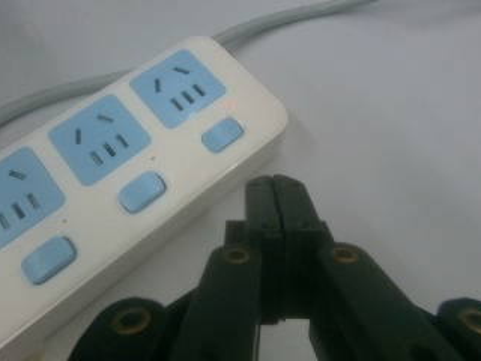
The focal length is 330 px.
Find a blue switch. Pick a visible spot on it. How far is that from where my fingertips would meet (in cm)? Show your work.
Where the fingertips would meet: at (268, 199), depth ≈ 11.2 cm
Blue switch: at (54, 254), depth ≈ 12.0 cm
Ahead = object depth - fingertip depth = 12.0 - 11.2 = 0.8 cm
Right of the fingertips ≈ -7.9 cm
Down from the fingertips ≈ 2.1 cm
Total distance = sqrt(ahead^2 + right^2 + down^2) = sqrt(0.8^2 + (-7.9)^2 + 2.1^2) = 8.2 cm
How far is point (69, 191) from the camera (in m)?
0.131
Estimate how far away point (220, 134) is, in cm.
14.4
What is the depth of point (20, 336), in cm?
11.6
